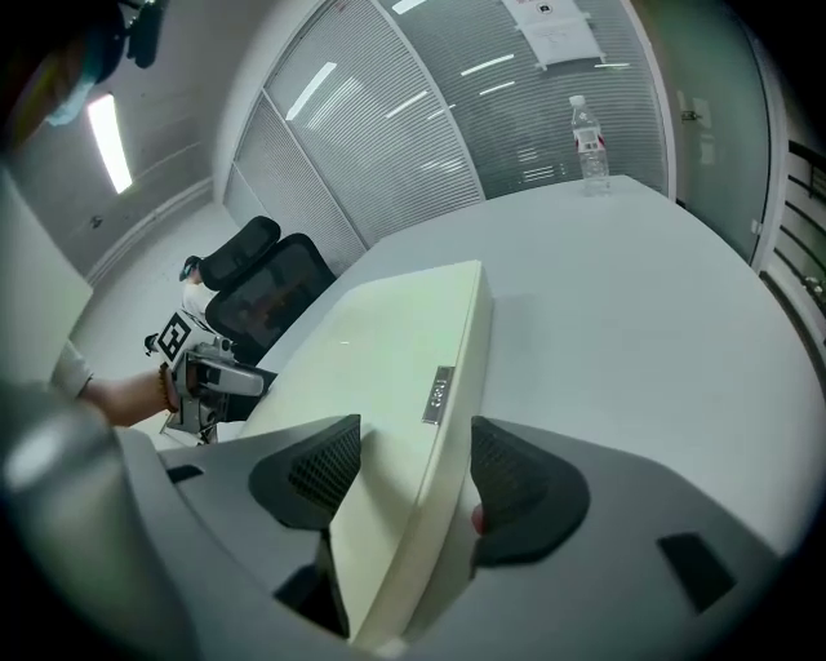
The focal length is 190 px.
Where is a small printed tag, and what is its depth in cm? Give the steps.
Position in the image: (442, 395)
Edges: (430, 424), (446, 367)
Apparent size = sqrt((446 - 430)**2 + (424 - 367)**2) = 59 px
Physical size ~ 3.2 cm
Distance from the camera = focal length * physical size / apparent size = 190 * 3.2 / 59 = 10.3 cm
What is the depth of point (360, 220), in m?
1.231
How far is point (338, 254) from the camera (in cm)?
156.8
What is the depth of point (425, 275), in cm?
16.2
